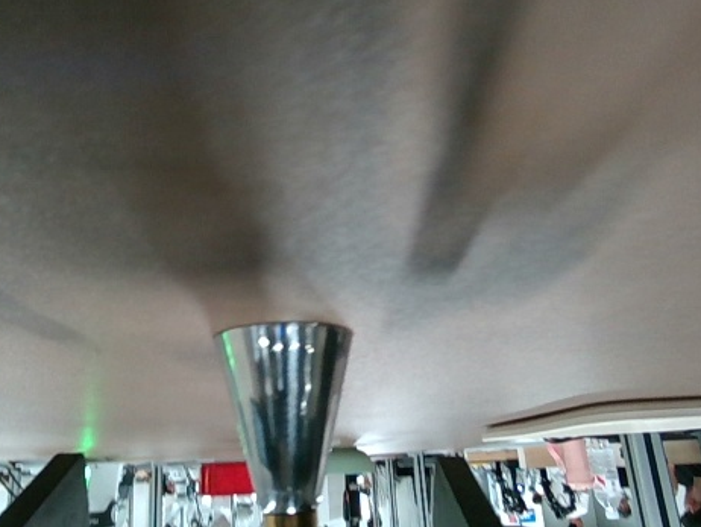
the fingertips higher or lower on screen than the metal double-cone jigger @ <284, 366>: Lower.
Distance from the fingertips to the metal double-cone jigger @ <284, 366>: 0.04 meters.
